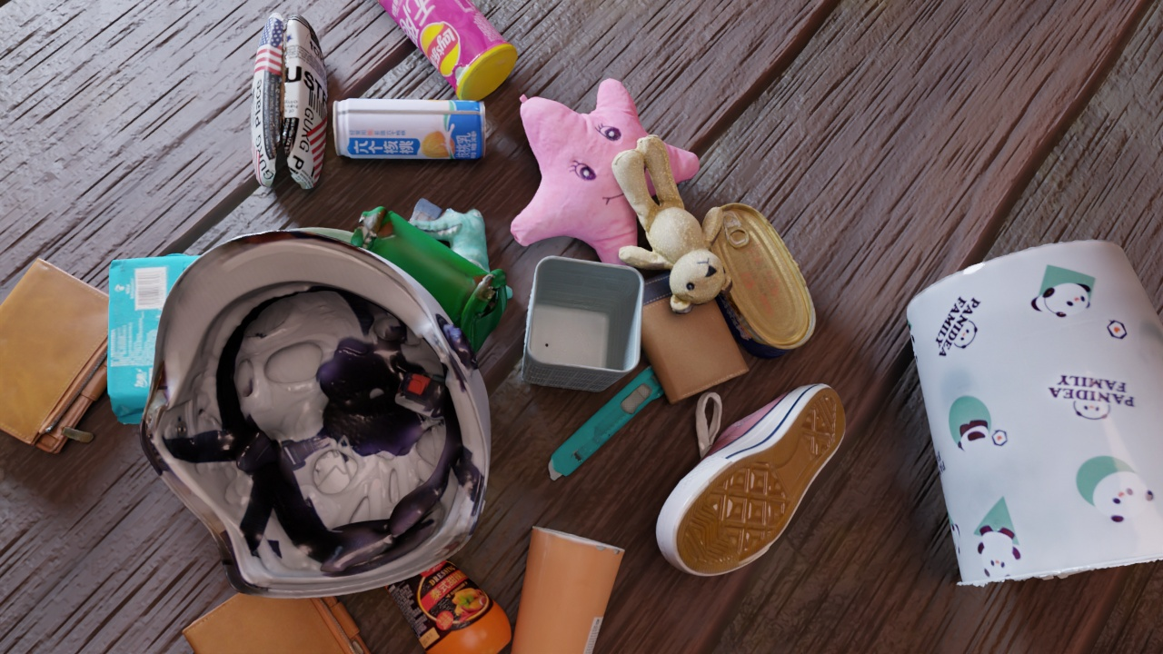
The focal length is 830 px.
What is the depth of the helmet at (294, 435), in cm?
60.6
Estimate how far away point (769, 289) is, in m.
0.76
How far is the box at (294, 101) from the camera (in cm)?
74.7
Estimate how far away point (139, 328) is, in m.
0.63
